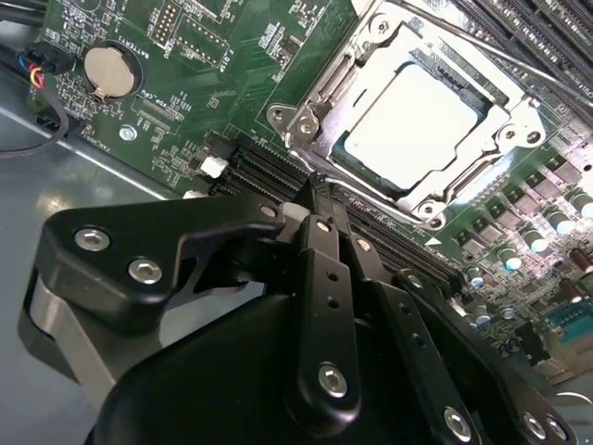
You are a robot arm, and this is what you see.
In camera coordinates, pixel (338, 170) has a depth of 0.167 m.
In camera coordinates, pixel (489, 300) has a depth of 0.210 m.
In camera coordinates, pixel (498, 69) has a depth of 0.140 m.
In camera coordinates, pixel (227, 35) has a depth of 0.141 m.
